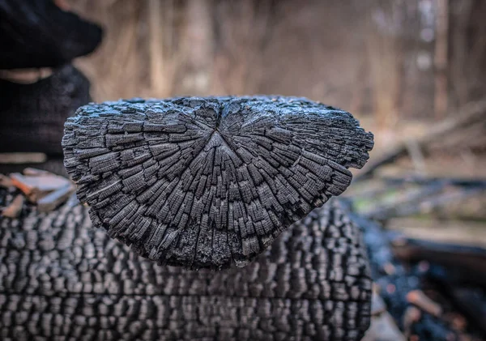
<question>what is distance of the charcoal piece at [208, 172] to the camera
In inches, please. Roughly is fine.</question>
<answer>roughly 14 in</answer>
